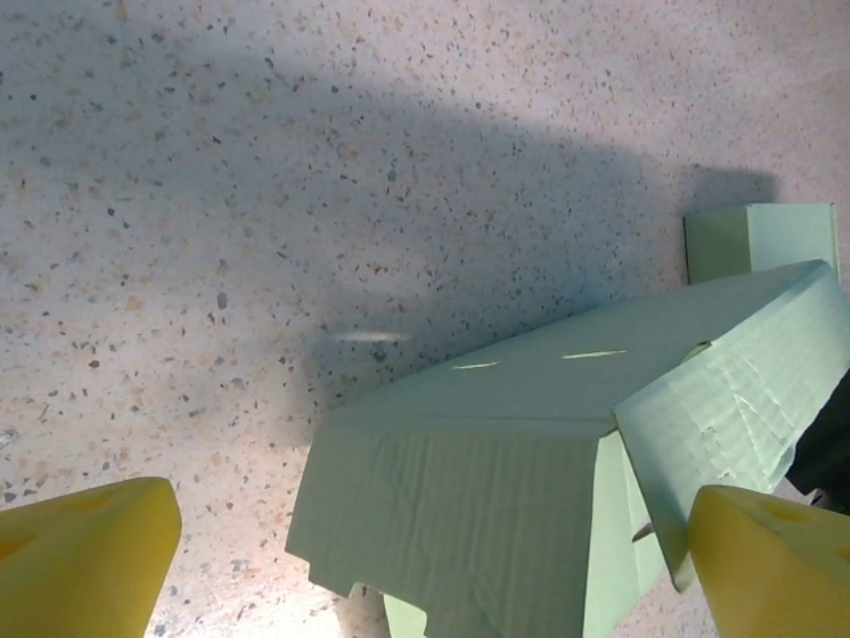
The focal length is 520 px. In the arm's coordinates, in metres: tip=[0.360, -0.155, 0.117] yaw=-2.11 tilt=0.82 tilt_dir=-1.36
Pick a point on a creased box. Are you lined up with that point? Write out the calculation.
Creased box: pixel (531, 439)
Spot straight below the gripper: (244, 431)
Offset right in the image: about 0.024 m
Offset up in the image: about 0.009 m
Image right, in the arm's axes = (cos(yaw), sin(yaw)) = (cos(-2.11), sin(-2.11)) = (-0.513, -0.858)
Image up, in the arm's axes = (-sin(yaw), cos(yaw)) = (0.858, -0.513)
Move = offset right * image right + offset up * image up = 0.024 * (-0.513, -0.858) + 0.009 * (0.858, -0.513) = (-0.005, -0.025) m
New position = tip + move = (0.360, -0.155) + (-0.005, -0.025) = (0.355, -0.180) m
Distance to move = sqrt((-0.005)^2 + (-0.025)^2) = 0.025 m
Lined up (within 0.02 m)? 0.025 >= 0.02, so no
